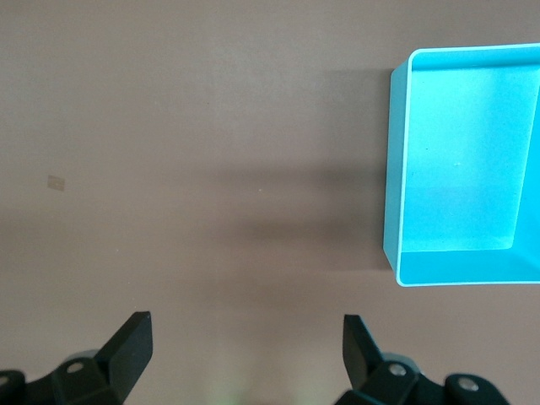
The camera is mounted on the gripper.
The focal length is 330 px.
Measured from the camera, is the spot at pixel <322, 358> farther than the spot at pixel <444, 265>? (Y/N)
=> Y
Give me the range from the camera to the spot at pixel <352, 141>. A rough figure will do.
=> Roughly 52 centimeters from the viewpoint.
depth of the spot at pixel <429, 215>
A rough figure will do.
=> Roughly 55 centimeters.
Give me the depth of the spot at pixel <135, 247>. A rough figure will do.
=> Its depth is about 58 centimeters.
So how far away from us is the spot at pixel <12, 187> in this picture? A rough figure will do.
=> Roughly 56 centimeters.
